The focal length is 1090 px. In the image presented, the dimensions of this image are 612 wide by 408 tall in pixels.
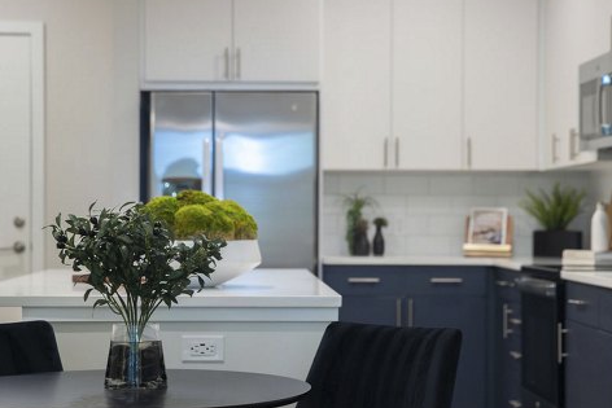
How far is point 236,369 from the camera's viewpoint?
291 centimetres

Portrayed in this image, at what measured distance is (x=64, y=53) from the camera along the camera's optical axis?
19.6ft

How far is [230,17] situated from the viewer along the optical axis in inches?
217

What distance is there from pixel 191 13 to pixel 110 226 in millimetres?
3577

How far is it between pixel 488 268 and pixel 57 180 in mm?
2362

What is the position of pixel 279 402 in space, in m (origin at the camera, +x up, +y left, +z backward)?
(-0.36, 0.05, -1.95)

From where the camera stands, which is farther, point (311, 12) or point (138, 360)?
point (311, 12)

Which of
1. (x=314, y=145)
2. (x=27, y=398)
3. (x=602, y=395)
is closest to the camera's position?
(x=27, y=398)

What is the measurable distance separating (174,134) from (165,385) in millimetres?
3374

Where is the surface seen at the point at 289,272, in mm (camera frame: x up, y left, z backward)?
(-262, 62, -4136)

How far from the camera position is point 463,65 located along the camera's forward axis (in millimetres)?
5825

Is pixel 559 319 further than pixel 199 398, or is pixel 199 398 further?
pixel 559 319

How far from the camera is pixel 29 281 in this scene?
3.48 metres

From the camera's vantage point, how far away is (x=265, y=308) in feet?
9.47

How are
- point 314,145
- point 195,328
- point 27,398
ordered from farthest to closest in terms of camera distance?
point 314,145, point 195,328, point 27,398

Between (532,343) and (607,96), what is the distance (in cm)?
109

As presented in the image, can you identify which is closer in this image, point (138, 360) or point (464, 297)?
point (138, 360)

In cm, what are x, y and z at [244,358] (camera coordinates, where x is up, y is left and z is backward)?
(-41, 17, -290)

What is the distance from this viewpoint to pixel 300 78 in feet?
18.0

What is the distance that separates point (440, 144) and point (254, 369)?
3.11m

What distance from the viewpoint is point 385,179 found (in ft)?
20.2

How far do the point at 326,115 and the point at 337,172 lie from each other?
0.47 metres

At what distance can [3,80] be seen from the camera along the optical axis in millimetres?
5905
